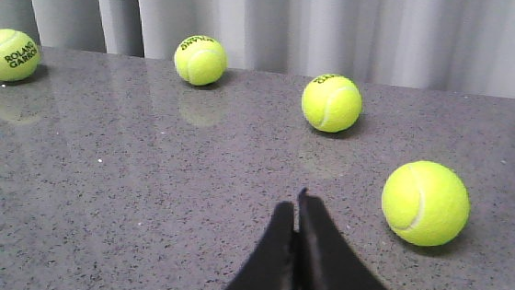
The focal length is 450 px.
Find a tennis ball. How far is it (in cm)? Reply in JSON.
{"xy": [426, 204], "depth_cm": 34.3}
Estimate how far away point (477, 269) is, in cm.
35.3
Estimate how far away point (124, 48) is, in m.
0.718
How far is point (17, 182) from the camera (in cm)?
42.3
